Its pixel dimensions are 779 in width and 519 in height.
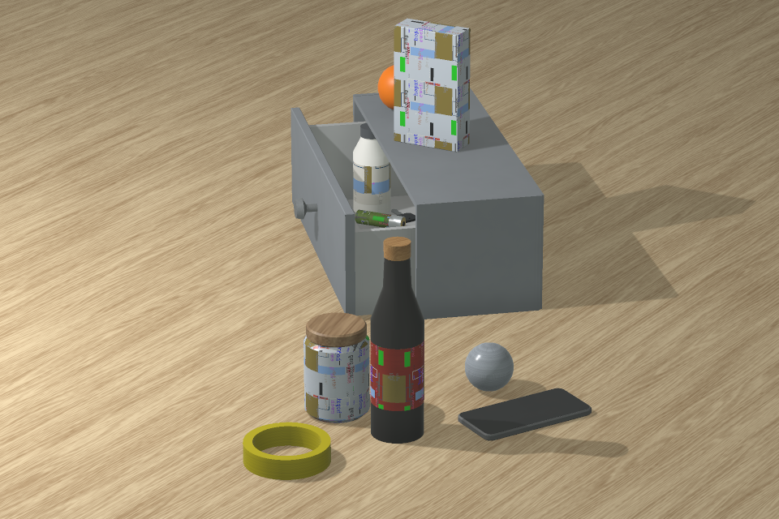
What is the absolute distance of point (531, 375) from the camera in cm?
358.2

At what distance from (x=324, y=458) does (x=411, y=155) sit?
2.021 ft

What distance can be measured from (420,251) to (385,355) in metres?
0.351

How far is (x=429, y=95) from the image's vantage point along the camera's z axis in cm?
383.9

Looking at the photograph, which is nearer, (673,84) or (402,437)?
(402,437)

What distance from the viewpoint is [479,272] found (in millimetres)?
3727

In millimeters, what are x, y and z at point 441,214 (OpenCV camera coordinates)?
(63, -54, 3688)

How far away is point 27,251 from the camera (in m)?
3.944

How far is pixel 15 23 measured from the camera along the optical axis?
484.1 cm

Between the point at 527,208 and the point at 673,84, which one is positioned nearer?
the point at 527,208

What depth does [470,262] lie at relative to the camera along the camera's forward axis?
146.43 inches

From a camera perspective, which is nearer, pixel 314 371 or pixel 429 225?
pixel 314 371

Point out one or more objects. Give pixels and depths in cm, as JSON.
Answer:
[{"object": "ball", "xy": [488, 366], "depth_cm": 350.6}, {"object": "bottle", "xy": [397, 352], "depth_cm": 336.8}]

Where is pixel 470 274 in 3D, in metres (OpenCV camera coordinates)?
(0.098, 0.018, 3.725)

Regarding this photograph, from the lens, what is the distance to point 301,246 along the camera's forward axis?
155.82 inches

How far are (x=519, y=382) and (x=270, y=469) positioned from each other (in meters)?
0.379

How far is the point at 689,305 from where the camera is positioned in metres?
3.776

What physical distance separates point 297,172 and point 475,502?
33.91 inches
